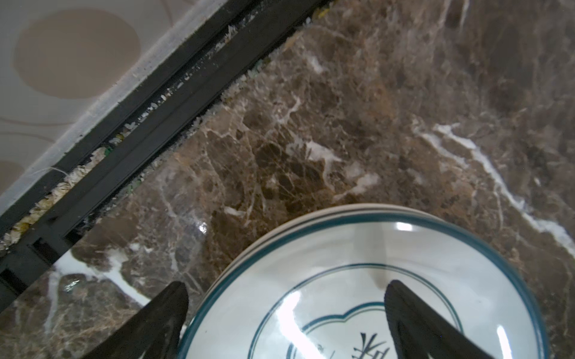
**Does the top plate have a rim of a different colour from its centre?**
Yes, the top plate has a coloured rim around a white centre.

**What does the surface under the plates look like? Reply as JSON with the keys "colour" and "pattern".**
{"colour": "brown", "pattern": "marbled with pale veins"}

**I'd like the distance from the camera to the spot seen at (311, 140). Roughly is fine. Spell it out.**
Eleven centimetres

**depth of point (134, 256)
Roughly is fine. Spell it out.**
Eleven centimetres

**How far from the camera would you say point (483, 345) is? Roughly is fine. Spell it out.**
Ten centimetres

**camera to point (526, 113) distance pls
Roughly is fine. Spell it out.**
Eleven centimetres

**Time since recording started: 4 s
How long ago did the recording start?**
The recording started 4 seconds ago.

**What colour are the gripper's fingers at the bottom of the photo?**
The gripper's fingers are black.

